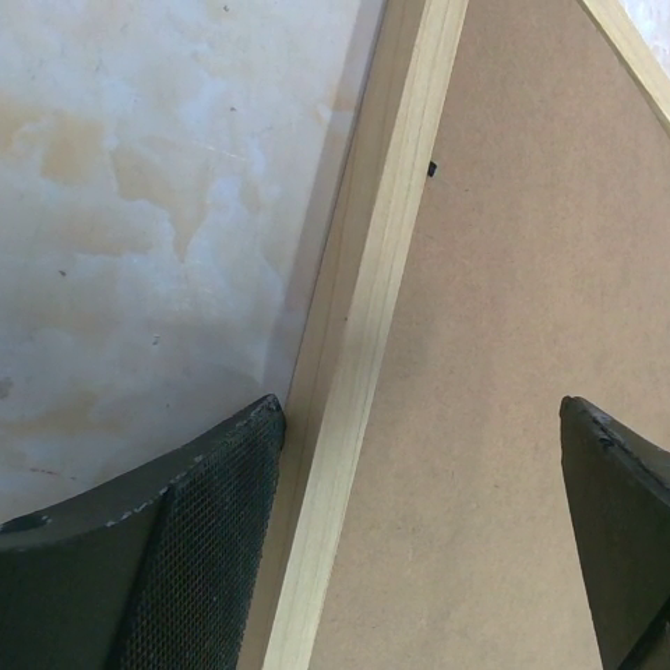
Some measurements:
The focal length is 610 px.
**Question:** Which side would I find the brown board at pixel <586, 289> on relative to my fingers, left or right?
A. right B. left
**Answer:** A.

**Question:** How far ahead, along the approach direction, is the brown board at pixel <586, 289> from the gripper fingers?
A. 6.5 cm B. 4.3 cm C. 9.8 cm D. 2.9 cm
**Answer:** C.

